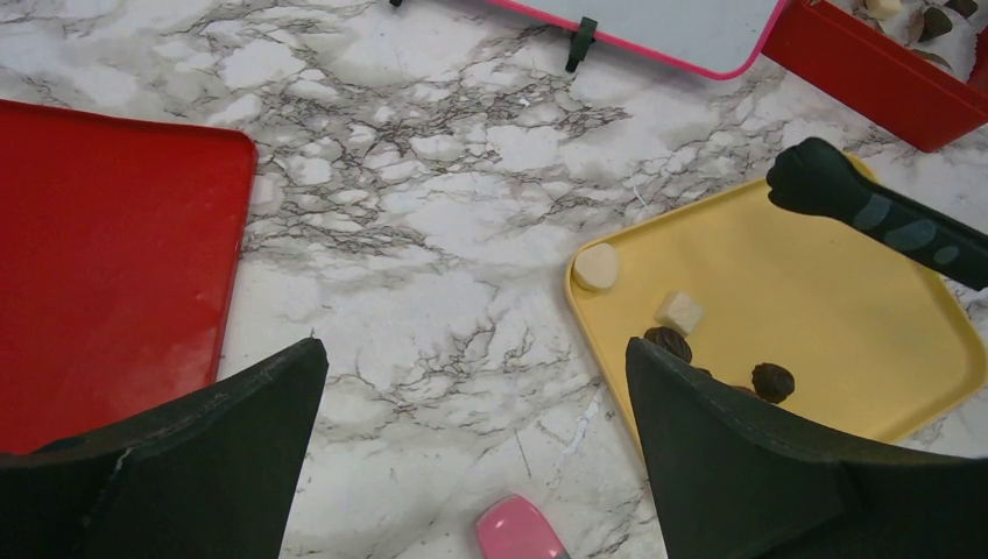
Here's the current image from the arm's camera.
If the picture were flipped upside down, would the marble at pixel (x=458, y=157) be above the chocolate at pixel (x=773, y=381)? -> no
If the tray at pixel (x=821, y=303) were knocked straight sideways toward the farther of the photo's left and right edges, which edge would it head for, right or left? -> left
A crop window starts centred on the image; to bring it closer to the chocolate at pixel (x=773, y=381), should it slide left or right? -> right
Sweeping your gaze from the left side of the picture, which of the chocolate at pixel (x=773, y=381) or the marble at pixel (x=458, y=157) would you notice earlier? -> the marble
